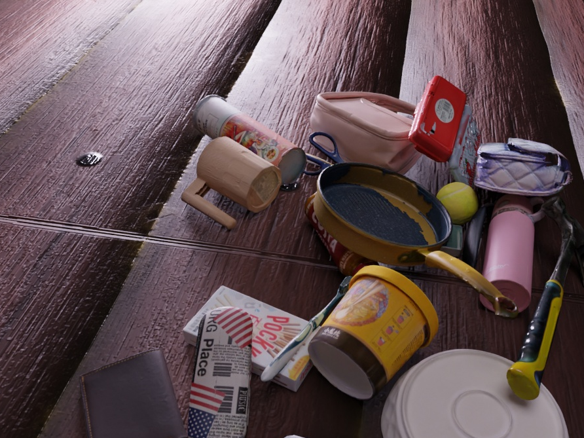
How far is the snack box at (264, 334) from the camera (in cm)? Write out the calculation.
Edge pixels: (195, 313), (311, 366)
Physical size parallel to the image plane ≈ 15.4 cm
Size in the image = √((311 − 195)² + (366 − 313)²) = 128 px
Focal length ≈ 600 px
Distance = focal length × physical size ÷ size in the image = 600 × 15.4 ÷ 128 = 72.2 cm
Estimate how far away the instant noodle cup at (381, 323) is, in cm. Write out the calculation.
Edge pixels: (416, 284), (323, 377)
Physical size parallel to the image plane ≈ 15.0 cm
Size in the image = √((416 − 323)² + (377 − 284)²) = 132 px
Distance = focal length × physical size ÷ size in the image = 600 × 15.0 ÷ 132 = 68.2 cm
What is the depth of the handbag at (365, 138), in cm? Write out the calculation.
Edge pixels: (311, 130), (420, 154)
Physical size parallel to the image plane ≈ 20.0 cm
Size in the image = √((420 − 311)² + (154 − 130)²) = 112 px
Distance = focal length × physical size ÷ size in the image = 600 × 20.0 ÷ 112 = 107.1 cm
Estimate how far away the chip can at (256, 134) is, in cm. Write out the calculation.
Edge pixels: (195, 104), (302, 173)
Physical size parallel to the image plane ≈ 21.4 cm
Size in the image = √((302 − 195)² + (173 − 104)²) = 127 px
Distance = focal length × physical size ÷ size in the image = 600 × 21.4 ÷ 127 = 101.1 cm
